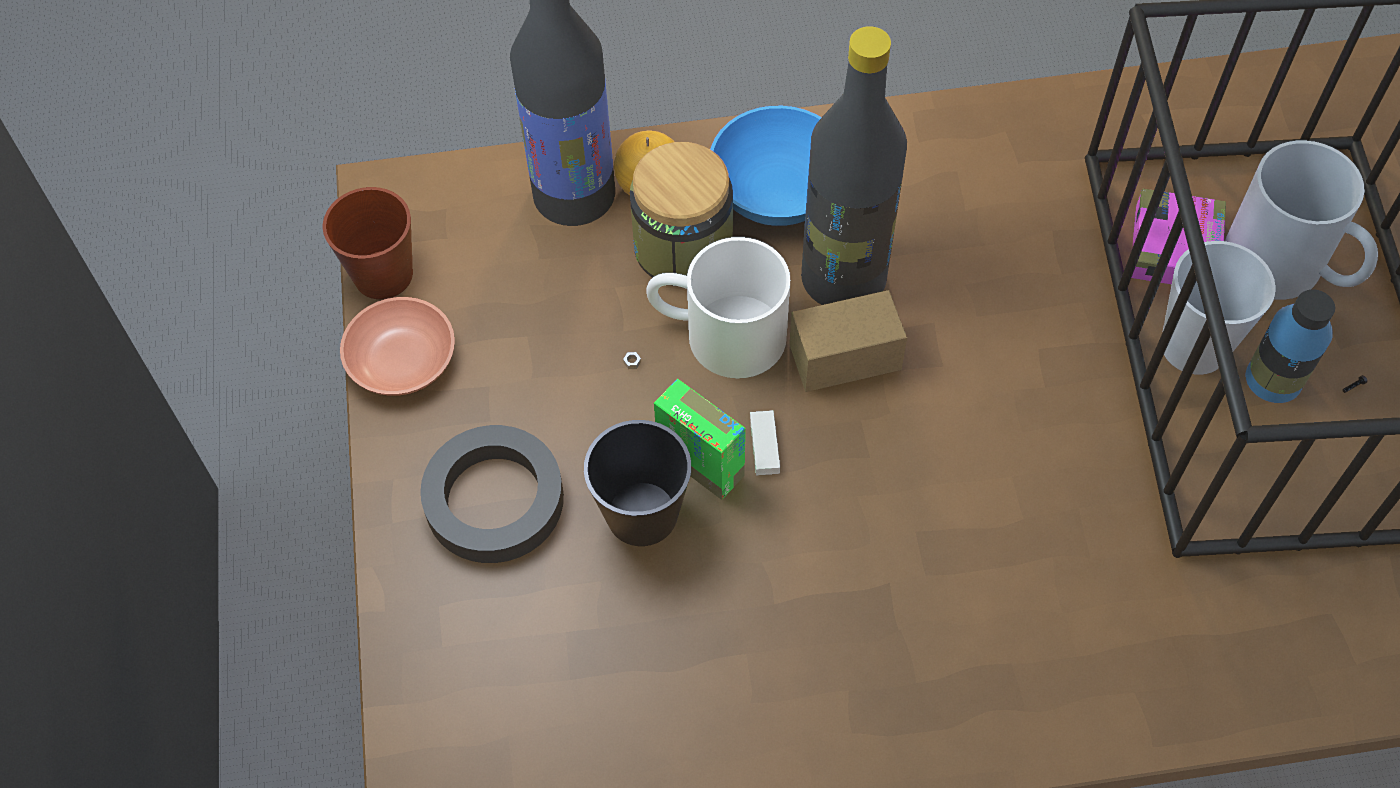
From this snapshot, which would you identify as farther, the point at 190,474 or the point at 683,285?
the point at 190,474

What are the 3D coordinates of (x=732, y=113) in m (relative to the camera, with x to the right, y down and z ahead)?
(0.046, -0.398, 2.330)

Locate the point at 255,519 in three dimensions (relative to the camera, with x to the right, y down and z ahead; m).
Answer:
(-0.546, 0.154, 2.018)

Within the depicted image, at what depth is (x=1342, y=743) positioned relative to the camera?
123.8 centimetres

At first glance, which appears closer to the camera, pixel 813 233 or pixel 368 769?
pixel 368 769

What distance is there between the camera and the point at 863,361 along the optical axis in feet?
4.51

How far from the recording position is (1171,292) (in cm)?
134.7

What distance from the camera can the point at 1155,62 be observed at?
1310 millimetres

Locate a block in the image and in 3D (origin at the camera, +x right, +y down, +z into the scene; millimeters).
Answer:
[764, 443], at (53, 41, 1359)

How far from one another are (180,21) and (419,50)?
36.4 centimetres

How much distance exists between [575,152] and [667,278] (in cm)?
13.9

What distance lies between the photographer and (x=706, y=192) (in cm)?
137.5

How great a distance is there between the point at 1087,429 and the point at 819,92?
1.09 meters

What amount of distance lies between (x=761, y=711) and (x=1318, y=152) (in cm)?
66.6

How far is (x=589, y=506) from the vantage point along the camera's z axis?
1345mm

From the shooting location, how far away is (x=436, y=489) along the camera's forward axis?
132.8 centimetres

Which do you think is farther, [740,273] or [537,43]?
[740,273]

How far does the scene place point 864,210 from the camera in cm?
131.1
